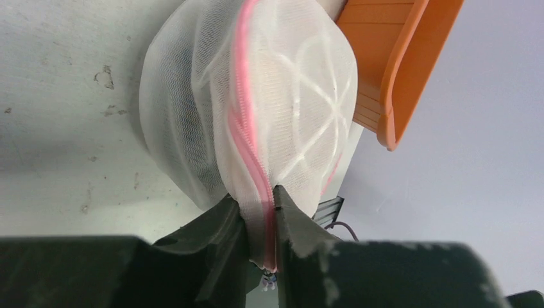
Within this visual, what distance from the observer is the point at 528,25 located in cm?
58.5

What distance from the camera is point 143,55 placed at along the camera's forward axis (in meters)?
0.178

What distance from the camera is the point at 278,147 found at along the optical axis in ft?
0.445

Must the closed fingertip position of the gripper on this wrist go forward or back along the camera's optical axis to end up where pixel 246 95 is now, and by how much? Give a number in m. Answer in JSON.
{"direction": "back", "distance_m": 0.035}

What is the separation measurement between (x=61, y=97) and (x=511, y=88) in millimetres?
787

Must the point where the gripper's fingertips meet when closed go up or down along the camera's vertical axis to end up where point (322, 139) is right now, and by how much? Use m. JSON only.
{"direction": "up", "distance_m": 0.027}

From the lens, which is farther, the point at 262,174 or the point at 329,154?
the point at 329,154

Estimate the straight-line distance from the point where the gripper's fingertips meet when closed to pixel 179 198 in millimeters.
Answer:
133

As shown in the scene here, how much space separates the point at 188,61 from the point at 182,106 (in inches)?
0.90

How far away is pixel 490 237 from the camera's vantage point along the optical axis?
60.7 centimetres

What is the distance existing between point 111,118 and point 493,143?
2.419 feet

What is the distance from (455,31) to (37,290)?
0.839 meters

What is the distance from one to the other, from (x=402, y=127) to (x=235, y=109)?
483mm

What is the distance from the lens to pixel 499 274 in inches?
23.56

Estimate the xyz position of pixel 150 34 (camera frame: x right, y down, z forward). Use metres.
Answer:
(-0.077, -0.078, 0.176)

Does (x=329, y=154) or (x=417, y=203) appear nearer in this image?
(x=329, y=154)

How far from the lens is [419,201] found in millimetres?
682

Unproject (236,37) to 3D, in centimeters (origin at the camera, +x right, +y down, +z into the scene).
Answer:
(-1.4, -5.1, 11.7)

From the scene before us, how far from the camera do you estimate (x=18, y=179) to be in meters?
0.148

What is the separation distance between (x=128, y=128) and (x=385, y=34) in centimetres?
27.8

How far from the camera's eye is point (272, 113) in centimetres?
13.1

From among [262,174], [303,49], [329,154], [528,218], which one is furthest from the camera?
[528,218]

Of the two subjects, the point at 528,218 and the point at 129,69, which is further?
the point at 528,218

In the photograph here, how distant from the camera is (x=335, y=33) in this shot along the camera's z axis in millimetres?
172

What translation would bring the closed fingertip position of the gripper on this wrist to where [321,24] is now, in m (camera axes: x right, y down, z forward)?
(0.035, -0.095, 0.013)

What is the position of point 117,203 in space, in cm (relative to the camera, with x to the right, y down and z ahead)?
(-11.3, 3.4, 20.4)

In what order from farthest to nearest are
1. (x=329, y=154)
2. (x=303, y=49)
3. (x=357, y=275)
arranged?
(x=329, y=154), (x=303, y=49), (x=357, y=275)
